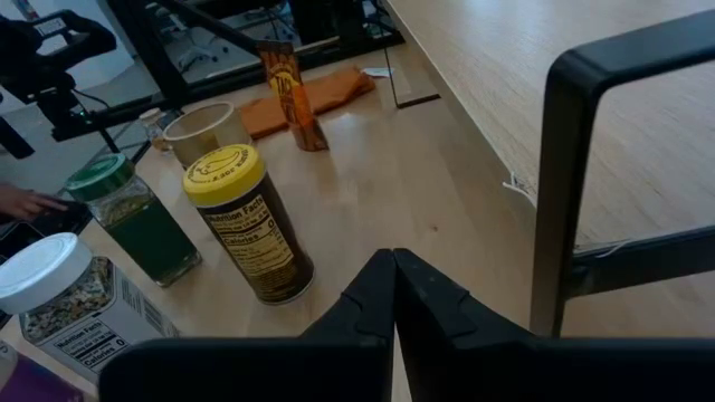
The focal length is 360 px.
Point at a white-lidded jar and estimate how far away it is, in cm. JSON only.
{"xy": [85, 312], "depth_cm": 19.0}
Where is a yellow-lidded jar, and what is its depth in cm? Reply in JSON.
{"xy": [229, 189], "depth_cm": 20.5}
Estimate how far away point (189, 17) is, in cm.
64.8
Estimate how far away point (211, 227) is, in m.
0.23
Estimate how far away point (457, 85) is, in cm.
13.1
